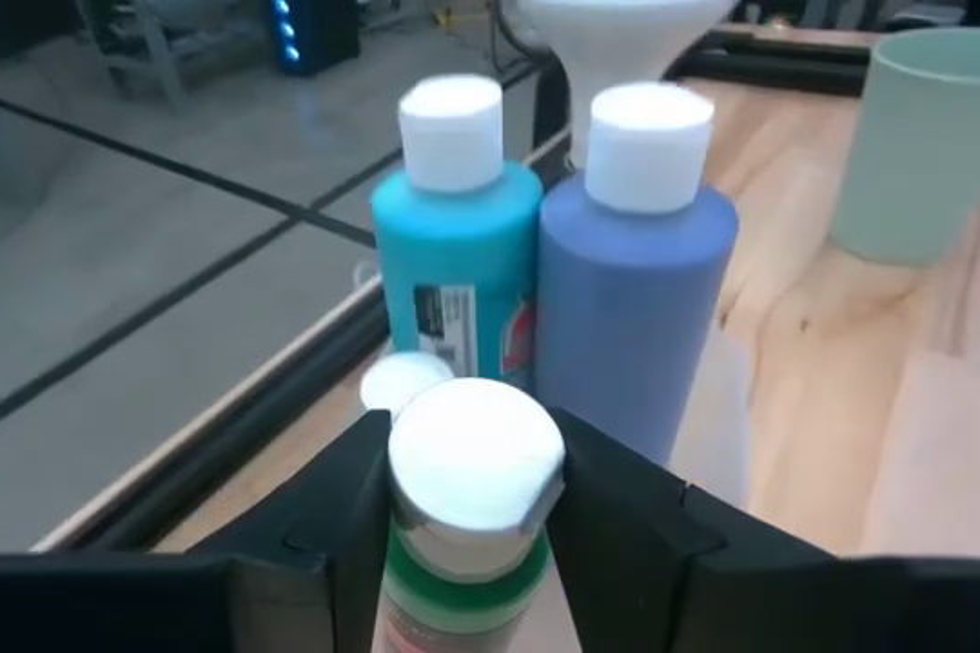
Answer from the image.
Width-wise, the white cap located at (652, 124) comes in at 2.7 cm.
